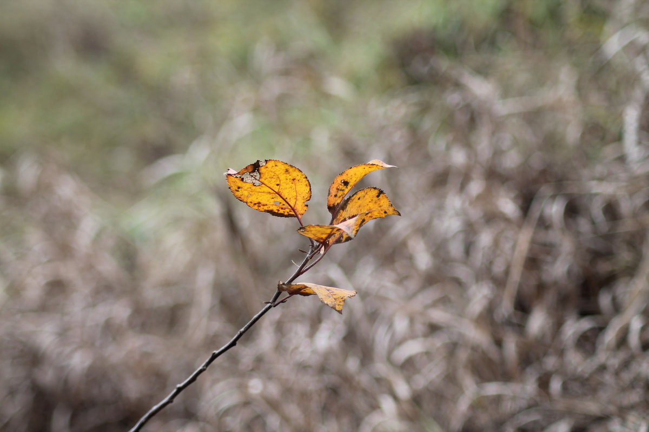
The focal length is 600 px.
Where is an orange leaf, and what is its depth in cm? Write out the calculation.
Position in the image: (271, 188)
Edge pixels: (225, 175), (310, 197)
Size in the image = √((310 − 225)² + (197 − 175)²) = 88 px
Actual size ≈ 5.0 cm
Distance from the camera = focal length × actual size ÷ size in the image = 600 × 5.0 ÷ 88 = 34.1 cm
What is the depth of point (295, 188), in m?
0.346
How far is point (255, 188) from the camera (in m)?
0.340
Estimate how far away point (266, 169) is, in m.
0.334
